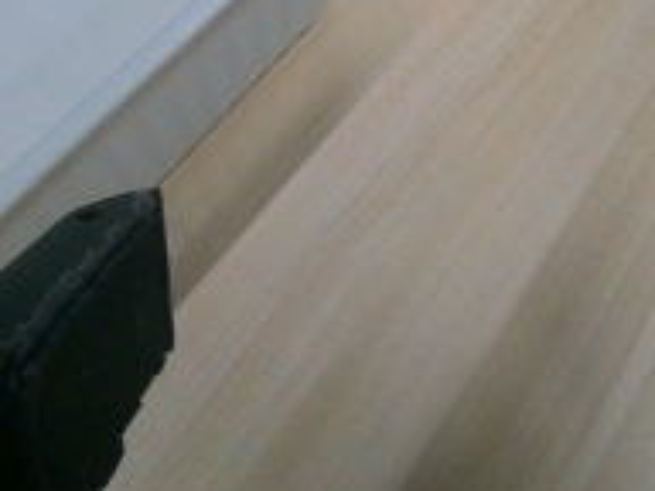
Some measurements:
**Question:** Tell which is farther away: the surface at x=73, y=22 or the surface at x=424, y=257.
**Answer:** surface at x=73, y=22

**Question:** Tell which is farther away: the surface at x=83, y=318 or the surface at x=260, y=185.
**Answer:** surface at x=260, y=185

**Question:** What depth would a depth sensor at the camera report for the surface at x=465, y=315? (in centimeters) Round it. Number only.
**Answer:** 14

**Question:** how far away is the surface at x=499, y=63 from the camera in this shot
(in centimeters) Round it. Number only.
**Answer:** 17

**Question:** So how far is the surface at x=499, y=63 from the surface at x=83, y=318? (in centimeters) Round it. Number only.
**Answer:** 12

